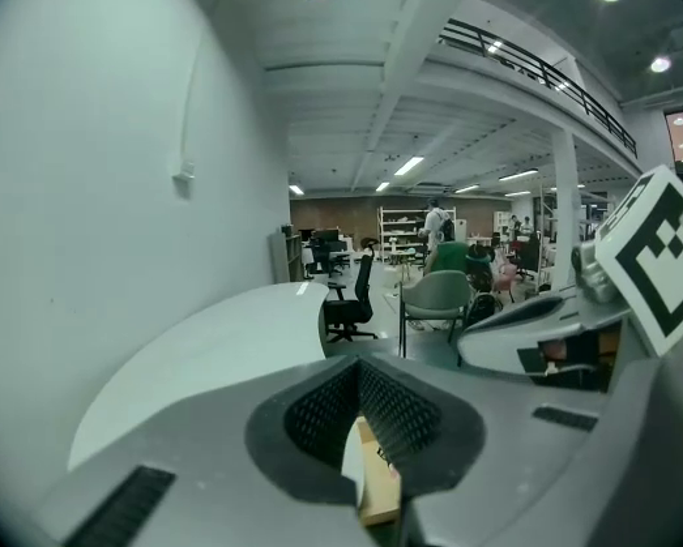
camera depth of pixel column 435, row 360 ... 1.44 meters
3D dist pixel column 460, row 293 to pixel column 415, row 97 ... 2.29 meters
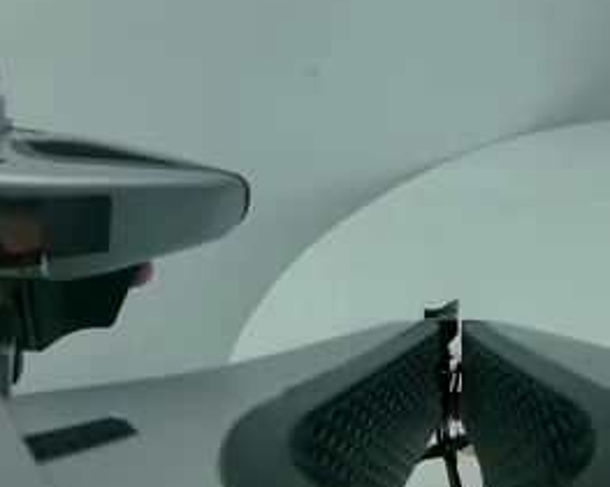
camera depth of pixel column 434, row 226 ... 0.48 meters
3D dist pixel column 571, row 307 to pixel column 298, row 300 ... 0.30 meters
